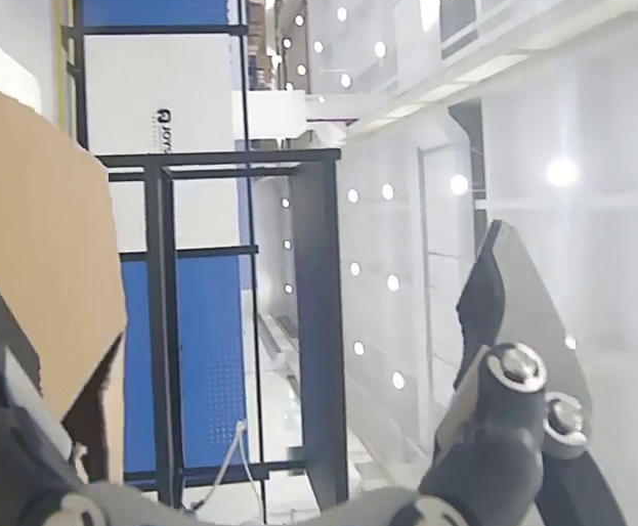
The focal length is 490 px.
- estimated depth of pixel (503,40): 4.56 metres
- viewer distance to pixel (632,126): 4.36 metres
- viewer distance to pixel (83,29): 2.72 metres
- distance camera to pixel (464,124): 5.53 metres
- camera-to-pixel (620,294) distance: 4.48 metres
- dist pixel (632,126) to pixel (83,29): 4.44 metres
